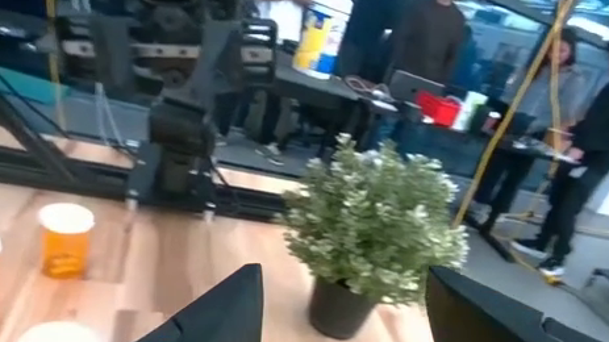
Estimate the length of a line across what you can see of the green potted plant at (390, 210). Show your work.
Physical size ≈ 16.8 cm
Edge pixels: (302, 261), (449, 177)
Size in the image = √((449 − 302)² + (261 − 177)²) = 169 px
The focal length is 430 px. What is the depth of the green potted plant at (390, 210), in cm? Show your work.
Depth = focal length × physical size / size in the image = 430 × 16.8 / 169 = 42.7 cm
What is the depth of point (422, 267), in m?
0.396
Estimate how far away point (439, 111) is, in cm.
246.7
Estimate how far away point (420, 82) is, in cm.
260.7
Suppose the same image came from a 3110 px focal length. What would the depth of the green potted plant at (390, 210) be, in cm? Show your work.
Depth = focal length × physical size / size in the image = 3110 × 16.8 / 169 = 309.2 cm
